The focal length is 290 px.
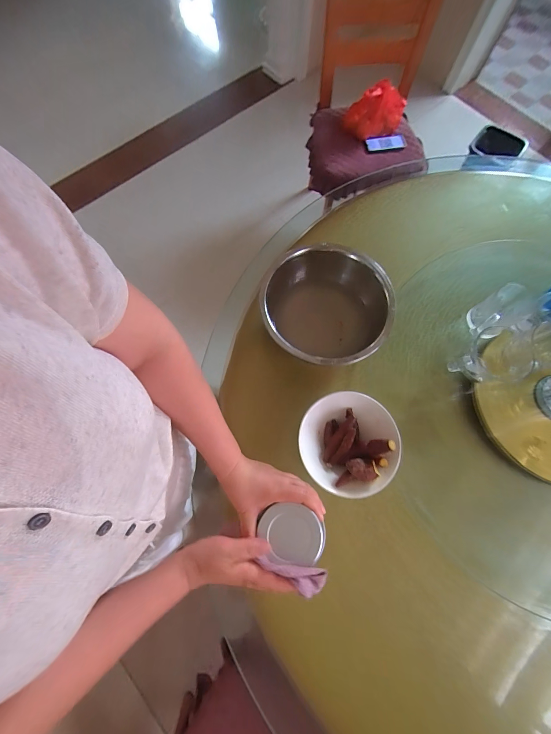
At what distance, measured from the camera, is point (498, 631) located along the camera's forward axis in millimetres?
495

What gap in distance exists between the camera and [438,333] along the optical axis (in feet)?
2.152

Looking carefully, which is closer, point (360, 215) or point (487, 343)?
point (487, 343)

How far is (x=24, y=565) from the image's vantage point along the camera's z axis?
176 millimetres

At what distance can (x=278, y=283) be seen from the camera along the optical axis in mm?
655

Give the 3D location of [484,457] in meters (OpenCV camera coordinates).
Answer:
(0.464, 0.201, 0.641)

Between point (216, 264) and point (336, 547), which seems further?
point (216, 264)

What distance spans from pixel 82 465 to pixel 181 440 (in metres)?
0.233

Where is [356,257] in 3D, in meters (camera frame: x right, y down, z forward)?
(0.160, -0.218, 0.576)

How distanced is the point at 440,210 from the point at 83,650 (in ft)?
3.303

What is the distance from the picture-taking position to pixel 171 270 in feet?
6.458

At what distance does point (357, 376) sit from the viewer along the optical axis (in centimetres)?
62.6

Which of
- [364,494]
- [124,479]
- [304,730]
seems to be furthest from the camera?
[304,730]

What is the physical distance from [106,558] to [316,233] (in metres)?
0.769

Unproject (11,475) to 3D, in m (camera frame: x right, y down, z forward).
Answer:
(-0.154, 0.063, 0.168)

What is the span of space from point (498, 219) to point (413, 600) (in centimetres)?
88.5

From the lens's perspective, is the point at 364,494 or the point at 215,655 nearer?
the point at 364,494

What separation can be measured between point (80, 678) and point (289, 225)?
1.569m

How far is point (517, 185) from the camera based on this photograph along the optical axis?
0.762 meters

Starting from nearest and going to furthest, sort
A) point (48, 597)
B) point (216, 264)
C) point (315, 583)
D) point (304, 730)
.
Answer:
point (48, 597)
point (315, 583)
point (304, 730)
point (216, 264)

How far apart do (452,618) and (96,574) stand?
0.581 meters

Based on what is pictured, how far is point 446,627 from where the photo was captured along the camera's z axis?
490mm

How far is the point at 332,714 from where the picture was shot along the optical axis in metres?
0.456
